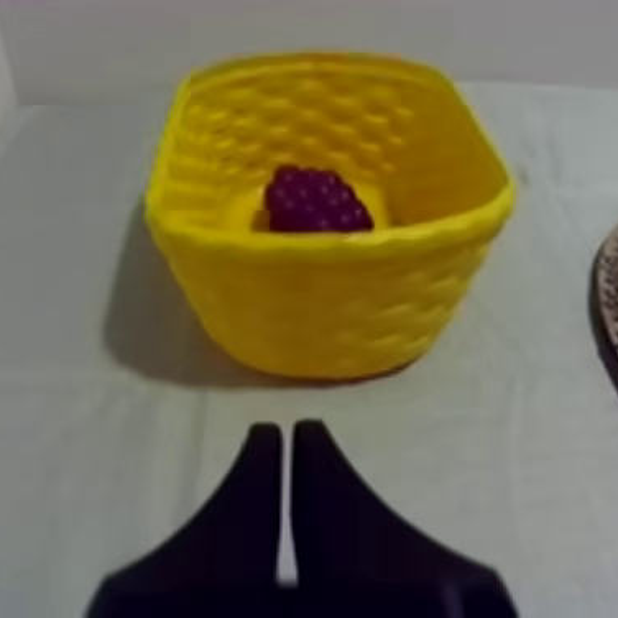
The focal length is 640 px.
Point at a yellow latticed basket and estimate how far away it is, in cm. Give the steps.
Location: (324, 306)
Edge pixels: (147, 215), (507, 215)
Apparent size = 507 - 147 = 360 px
Physical size ≈ 17.8 cm
Depth = focal length × physical size / apparent size = 640 × 17.8 / 360 = 31.6 cm
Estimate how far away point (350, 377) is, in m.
0.361
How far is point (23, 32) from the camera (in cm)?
63.4
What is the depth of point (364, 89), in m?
0.461
